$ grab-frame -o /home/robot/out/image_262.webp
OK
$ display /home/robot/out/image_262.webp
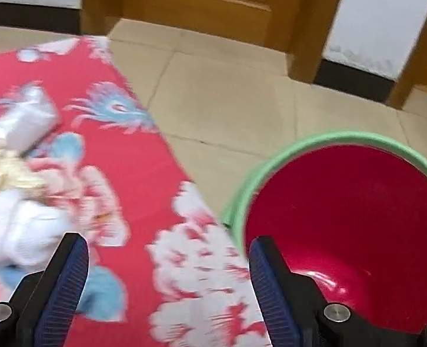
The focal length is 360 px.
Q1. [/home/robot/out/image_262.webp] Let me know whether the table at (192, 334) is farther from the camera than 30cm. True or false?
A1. false

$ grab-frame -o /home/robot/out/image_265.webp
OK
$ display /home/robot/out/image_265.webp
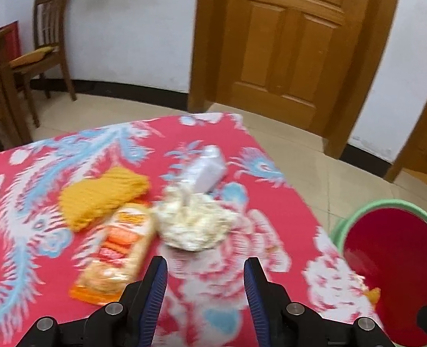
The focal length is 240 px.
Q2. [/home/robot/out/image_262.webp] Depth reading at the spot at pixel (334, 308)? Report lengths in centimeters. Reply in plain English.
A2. Estimated at 8.1cm.

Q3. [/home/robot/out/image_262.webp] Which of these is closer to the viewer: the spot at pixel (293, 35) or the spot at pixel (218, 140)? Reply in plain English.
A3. The spot at pixel (218, 140) is closer.

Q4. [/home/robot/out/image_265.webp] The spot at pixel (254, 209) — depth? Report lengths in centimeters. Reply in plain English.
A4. 24.4cm, roughly.

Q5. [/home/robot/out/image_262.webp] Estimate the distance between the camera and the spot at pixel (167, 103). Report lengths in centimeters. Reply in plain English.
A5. Around 119.1cm.

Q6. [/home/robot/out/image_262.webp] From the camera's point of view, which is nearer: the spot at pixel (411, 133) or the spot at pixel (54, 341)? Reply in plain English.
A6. The spot at pixel (54, 341), by the look of it.

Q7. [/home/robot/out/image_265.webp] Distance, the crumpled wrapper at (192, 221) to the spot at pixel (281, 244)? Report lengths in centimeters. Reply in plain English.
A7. The distance is about 9.3cm.

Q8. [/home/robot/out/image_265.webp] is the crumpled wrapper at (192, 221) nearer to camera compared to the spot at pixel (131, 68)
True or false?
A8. true

